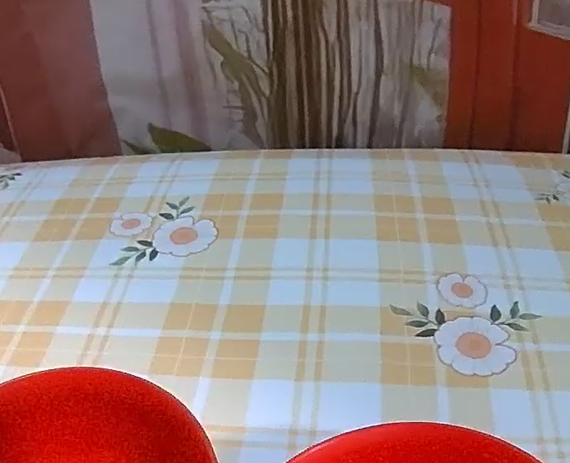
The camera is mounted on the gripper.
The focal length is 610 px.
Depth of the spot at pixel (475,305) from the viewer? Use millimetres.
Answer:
307
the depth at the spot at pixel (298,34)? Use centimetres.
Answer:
47.8
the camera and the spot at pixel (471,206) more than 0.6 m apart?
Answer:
No
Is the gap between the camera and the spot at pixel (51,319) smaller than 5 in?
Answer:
No
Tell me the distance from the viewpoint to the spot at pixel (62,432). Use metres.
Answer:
0.189
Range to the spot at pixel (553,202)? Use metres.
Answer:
0.386
